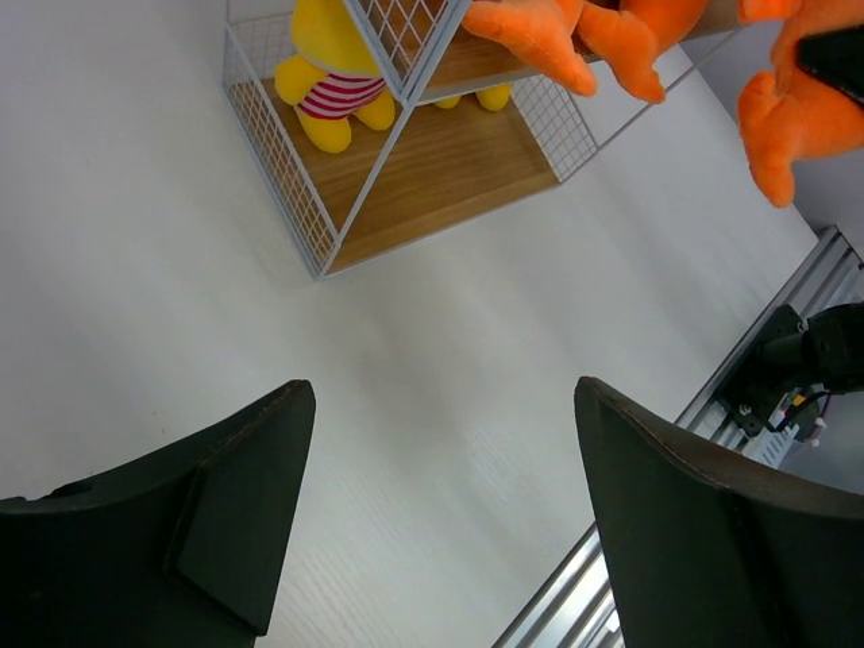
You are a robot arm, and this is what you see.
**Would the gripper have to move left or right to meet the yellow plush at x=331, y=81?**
Left

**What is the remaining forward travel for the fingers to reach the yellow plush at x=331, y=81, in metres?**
0.335 m

